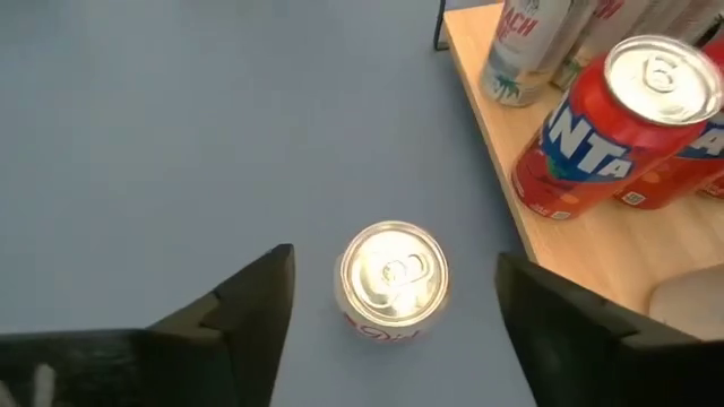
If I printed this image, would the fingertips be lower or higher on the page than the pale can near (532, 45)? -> lower
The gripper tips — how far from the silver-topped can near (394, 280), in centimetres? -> 8.1 cm
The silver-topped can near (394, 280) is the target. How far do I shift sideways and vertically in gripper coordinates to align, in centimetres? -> 0.4 cm right / 4.6 cm down
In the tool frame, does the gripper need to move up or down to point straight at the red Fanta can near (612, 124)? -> up
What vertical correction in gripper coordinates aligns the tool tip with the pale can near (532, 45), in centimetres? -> 7.2 cm up
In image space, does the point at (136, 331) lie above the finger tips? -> no
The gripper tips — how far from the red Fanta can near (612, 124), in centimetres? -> 14.9 cm
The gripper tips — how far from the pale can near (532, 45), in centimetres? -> 24.1 cm
